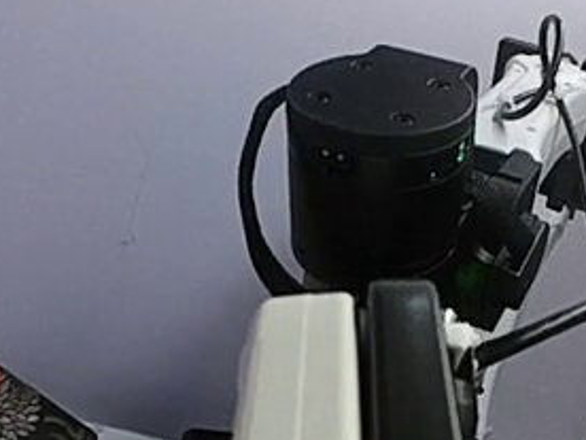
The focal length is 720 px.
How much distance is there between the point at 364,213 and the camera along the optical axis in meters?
0.21

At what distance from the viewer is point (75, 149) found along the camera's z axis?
73.0cm

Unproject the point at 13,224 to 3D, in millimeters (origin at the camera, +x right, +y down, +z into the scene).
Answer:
(-307, -2, 751)

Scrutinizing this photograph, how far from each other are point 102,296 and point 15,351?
0.13 m

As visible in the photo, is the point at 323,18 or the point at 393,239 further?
the point at 323,18

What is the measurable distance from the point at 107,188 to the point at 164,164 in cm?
6.7

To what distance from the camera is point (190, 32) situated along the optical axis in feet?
2.29

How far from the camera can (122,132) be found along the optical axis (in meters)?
0.72

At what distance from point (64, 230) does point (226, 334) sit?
0.21 metres

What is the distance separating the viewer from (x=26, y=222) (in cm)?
74.9

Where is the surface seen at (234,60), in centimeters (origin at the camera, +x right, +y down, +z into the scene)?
(-5.9, -15.7, 69.9)

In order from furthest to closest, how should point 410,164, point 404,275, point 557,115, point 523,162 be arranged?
point 557,115, point 523,162, point 404,275, point 410,164

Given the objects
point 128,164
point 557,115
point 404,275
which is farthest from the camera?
point 128,164

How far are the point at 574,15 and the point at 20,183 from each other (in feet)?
1.96

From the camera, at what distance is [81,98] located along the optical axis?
0.72m

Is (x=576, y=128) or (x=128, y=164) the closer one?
(x=576, y=128)

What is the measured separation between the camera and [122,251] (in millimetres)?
745

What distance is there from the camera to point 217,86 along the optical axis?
0.70m

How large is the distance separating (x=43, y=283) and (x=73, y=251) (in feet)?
0.17

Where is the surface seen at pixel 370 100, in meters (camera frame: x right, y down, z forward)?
(0.023, -0.036, 0.217)

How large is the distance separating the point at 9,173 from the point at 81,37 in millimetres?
164

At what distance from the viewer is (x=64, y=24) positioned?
27.84 inches
